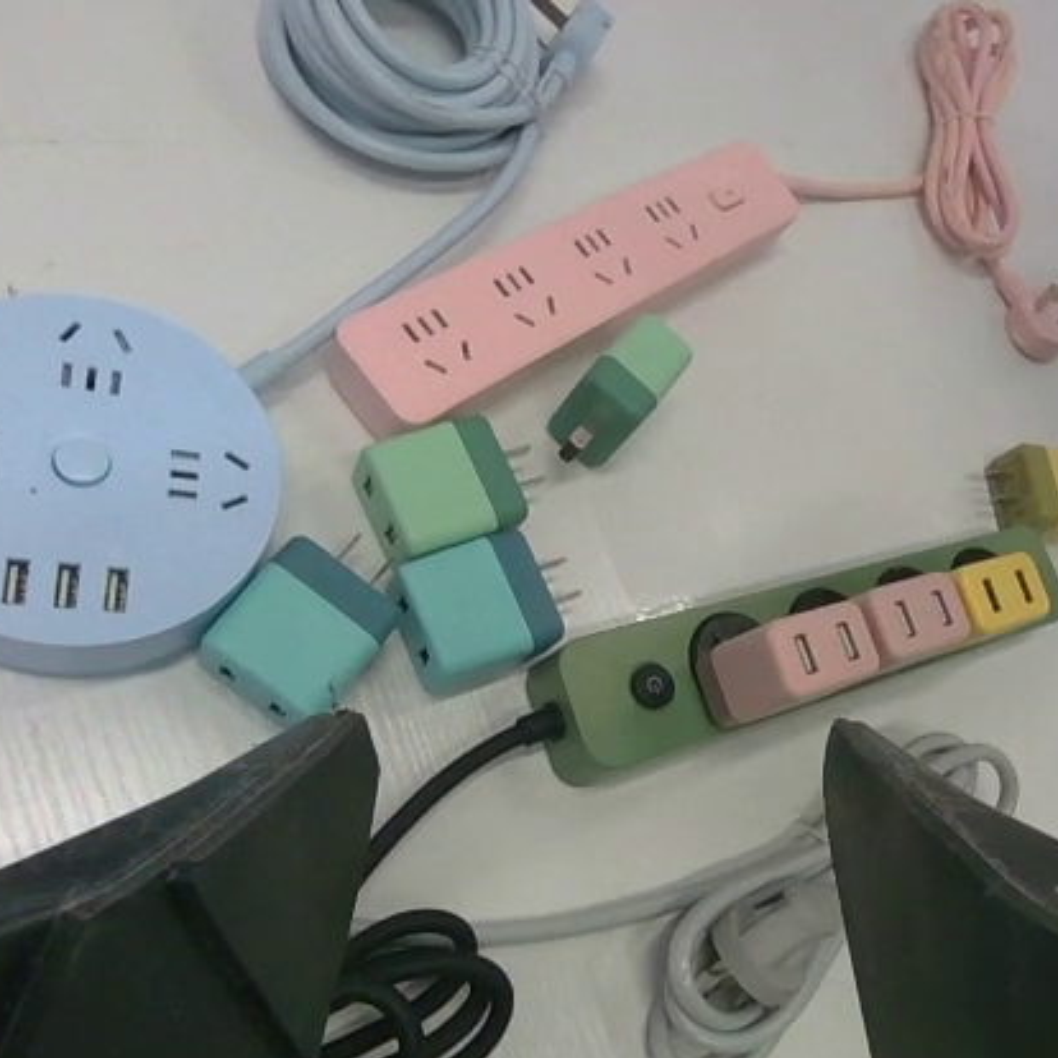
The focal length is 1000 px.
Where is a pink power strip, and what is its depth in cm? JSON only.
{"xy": [471, 325], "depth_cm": 34.9}
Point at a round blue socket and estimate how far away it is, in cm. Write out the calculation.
Position in the image: (62, 466)
Edge pixels: (63, 297), (63, 673)
Size in pixels = 673 - 297 = 376 px
Real size ~ 10.9 cm
Depth = focal length * real size / size in pixels = 1000 * 10.9 / 376 = 29.0 cm
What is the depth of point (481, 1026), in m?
0.286
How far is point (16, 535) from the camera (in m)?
0.263
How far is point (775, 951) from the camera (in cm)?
31.1
